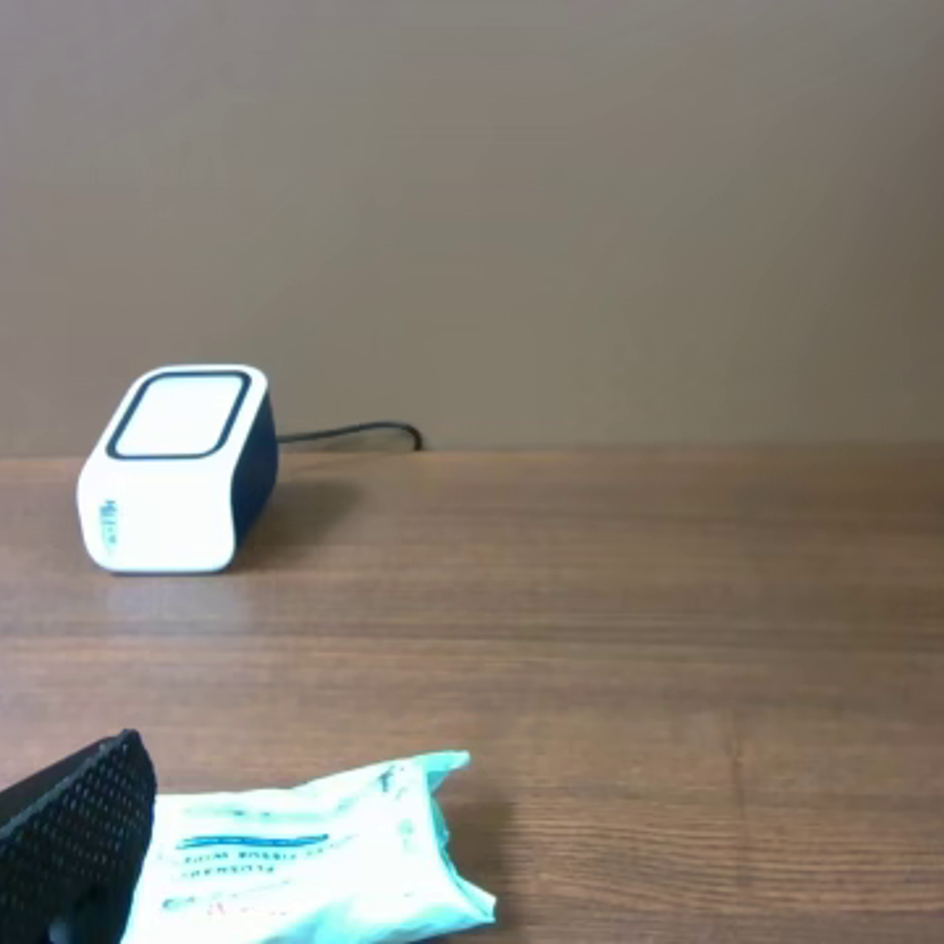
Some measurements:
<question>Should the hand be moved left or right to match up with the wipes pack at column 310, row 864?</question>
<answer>left</answer>
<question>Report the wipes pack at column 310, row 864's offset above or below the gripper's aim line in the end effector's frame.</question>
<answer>down 15.7 cm</answer>
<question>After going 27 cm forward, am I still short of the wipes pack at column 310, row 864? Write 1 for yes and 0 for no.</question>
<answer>0</answer>
